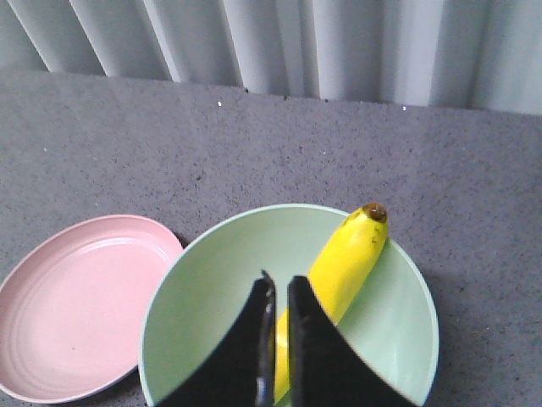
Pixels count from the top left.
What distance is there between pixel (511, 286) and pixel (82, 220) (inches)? 18.4
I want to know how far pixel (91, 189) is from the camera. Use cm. 55.1
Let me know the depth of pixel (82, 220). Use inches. 20.1
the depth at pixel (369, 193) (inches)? 18.6
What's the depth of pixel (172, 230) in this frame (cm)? 47.7
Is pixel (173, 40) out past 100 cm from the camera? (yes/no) no
